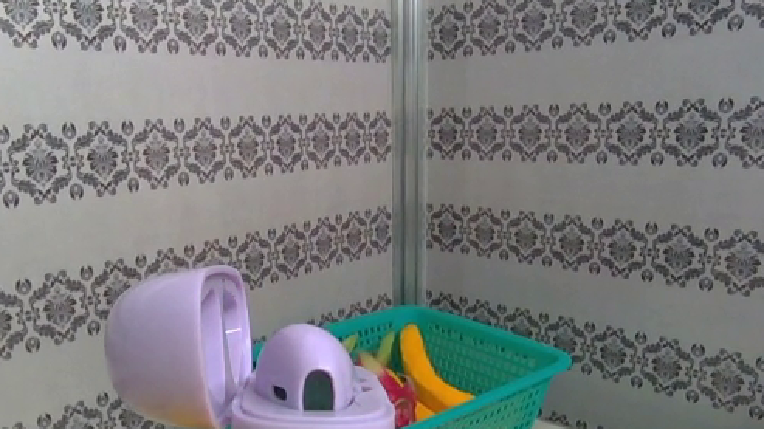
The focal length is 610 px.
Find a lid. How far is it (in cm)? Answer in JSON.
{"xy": [178, 339], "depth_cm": 7.5}
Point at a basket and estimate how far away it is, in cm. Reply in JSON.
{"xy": [498, 366], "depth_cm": 72.2}
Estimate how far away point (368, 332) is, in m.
0.80
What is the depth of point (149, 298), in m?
0.08
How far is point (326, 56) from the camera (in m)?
0.77
